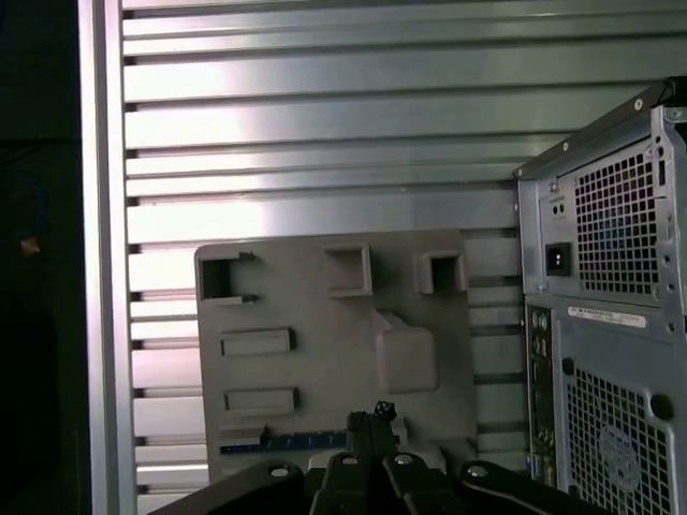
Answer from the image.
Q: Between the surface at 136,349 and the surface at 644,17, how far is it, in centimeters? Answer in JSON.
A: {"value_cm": 50.3}
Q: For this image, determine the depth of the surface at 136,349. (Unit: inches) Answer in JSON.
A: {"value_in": 13.9}
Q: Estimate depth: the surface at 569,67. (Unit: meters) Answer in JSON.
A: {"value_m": 0.349}
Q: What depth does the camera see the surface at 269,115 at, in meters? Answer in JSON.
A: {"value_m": 0.352}
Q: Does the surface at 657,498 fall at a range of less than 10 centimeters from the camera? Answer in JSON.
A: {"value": false}
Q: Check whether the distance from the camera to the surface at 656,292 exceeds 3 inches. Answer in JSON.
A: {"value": true}
